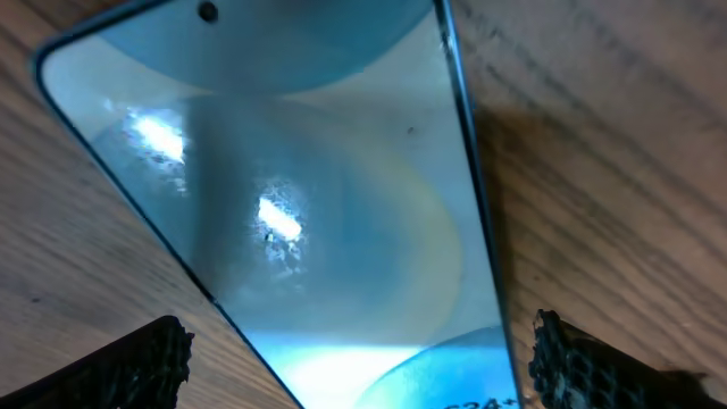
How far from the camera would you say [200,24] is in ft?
0.210

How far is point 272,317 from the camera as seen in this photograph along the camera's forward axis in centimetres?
10.6

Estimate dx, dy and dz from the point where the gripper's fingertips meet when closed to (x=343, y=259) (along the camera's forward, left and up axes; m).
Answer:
(-0.002, 0.004, 0.020)

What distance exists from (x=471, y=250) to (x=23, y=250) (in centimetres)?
12.1

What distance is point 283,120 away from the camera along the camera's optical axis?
0.243 feet

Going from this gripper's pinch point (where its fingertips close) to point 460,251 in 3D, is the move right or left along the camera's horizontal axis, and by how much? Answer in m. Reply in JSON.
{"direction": "right", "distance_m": 0.025}

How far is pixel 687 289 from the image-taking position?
0.367ft

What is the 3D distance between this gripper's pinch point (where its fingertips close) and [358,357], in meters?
0.024

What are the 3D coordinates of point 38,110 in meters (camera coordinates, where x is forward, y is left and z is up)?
(0.080, 0.071, 0.021)

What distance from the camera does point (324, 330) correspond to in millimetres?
108

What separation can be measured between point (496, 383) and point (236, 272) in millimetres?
93

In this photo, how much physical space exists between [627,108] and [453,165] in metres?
0.041

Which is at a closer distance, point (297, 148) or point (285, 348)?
point (297, 148)

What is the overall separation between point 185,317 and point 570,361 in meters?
0.108

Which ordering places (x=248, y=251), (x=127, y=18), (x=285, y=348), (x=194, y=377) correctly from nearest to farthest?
(x=127, y=18)
(x=248, y=251)
(x=285, y=348)
(x=194, y=377)

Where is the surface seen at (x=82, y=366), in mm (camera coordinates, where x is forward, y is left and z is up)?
(66, 51, -29)

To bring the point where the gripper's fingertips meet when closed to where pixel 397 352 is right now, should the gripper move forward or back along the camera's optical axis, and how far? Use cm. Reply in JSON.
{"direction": "forward", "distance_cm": 1.8}

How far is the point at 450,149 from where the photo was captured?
79mm

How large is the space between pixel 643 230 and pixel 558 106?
48mm

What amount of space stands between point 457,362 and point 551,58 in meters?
0.091

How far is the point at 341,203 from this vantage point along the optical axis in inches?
3.34

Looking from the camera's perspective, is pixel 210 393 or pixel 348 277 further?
pixel 210 393

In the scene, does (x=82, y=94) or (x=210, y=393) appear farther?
(x=210, y=393)

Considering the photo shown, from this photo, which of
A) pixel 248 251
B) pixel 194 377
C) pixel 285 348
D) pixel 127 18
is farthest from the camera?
pixel 194 377

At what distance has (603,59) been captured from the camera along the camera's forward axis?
7.5 cm

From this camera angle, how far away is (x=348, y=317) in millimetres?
105

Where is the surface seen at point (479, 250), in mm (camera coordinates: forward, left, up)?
(94, -29, -12)
